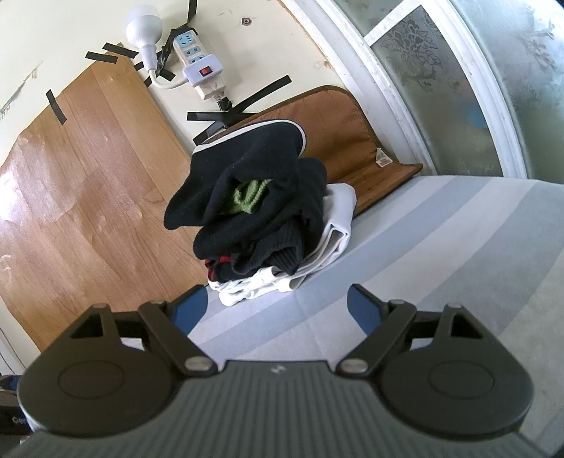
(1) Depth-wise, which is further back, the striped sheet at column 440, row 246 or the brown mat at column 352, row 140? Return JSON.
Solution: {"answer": "brown mat"}
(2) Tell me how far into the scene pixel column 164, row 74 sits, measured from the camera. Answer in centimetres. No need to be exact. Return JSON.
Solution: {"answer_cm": 41}
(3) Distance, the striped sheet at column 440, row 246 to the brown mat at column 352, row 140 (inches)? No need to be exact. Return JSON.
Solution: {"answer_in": 13}
